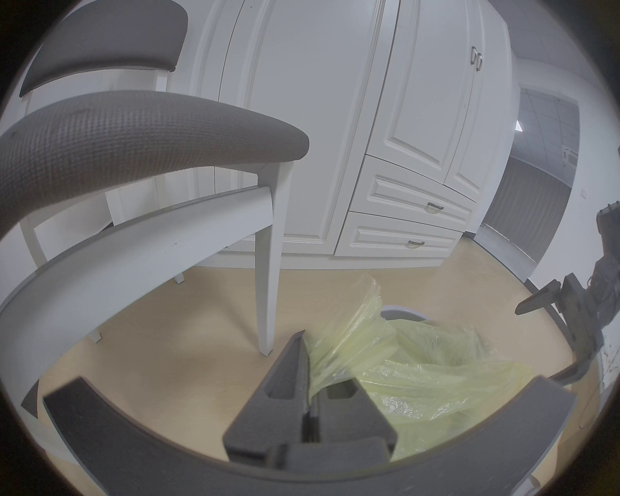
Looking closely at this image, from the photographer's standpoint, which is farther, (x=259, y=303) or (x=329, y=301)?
(x=329, y=301)

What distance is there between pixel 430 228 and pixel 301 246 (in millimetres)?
597

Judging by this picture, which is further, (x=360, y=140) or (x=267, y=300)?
(x=360, y=140)

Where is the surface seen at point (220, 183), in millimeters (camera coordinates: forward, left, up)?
(397, 237, 171)

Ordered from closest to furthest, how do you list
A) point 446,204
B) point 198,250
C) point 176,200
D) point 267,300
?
1. point 198,250
2. point 267,300
3. point 176,200
4. point 446,204

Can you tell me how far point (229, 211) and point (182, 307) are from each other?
1.519ft

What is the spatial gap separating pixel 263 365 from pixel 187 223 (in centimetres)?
38.1

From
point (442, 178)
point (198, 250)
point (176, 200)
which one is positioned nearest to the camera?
point (198, 250)

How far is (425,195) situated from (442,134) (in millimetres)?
242

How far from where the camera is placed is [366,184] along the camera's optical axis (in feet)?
1.595

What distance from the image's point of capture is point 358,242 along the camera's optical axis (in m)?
0.617

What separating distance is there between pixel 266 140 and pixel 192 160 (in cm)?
4.3

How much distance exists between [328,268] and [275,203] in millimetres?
544

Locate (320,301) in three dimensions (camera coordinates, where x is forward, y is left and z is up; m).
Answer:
(0.537, -0.036, -0.177)

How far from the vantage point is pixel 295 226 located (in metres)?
0.525

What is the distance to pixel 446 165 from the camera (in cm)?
49.3

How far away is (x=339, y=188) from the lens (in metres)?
0.478

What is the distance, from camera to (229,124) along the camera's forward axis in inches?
2.36

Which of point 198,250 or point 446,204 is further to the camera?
point 446,204

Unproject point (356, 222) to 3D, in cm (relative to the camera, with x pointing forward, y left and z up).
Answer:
(56.0, -15.9, 8.8)

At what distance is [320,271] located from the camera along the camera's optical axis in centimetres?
66.8

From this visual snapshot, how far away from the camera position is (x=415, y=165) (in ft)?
1.546

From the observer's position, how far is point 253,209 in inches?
5.48
